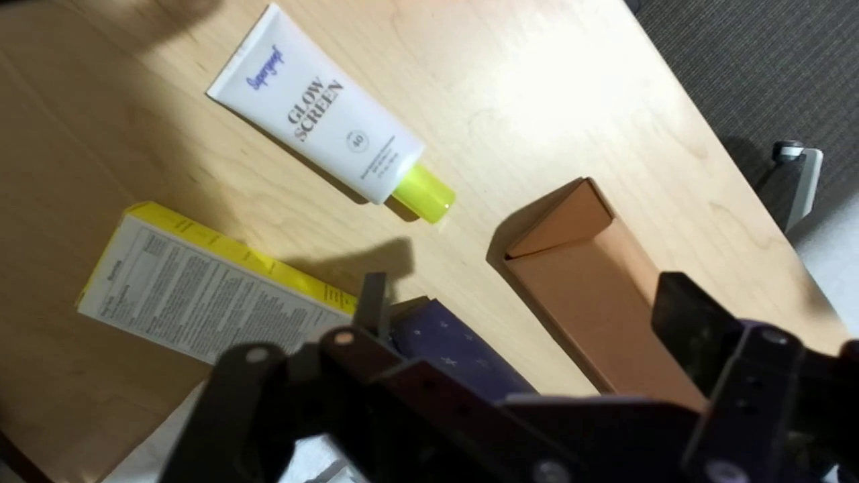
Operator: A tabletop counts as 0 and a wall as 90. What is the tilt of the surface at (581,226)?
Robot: about 89 degrees
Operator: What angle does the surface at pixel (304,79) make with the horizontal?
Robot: about 13 degrees
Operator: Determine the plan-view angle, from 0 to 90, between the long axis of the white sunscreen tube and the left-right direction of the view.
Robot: about 39 degrees
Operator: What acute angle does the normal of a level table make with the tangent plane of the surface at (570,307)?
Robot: about 37 degrees
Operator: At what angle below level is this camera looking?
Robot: about 73 degrees
